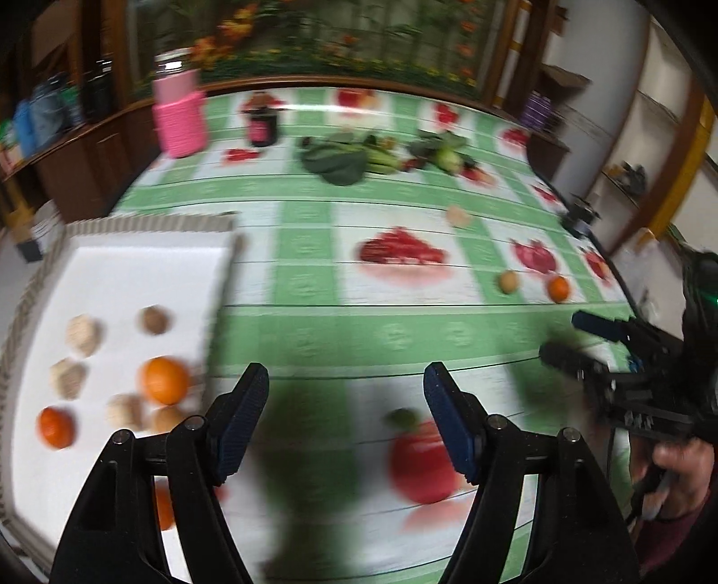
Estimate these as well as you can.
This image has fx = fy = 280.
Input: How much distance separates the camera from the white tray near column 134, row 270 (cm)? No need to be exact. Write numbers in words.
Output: twenty-one centimetres
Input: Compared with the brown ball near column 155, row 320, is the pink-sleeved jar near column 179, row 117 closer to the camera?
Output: no
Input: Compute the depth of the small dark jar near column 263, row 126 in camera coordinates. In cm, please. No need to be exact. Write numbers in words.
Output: thirty-five centimetres
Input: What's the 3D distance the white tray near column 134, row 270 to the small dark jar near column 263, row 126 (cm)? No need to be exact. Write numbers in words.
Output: twenty-eight centimetres
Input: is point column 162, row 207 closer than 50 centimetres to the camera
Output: yes
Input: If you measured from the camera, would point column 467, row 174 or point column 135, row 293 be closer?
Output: point column 135, row 293
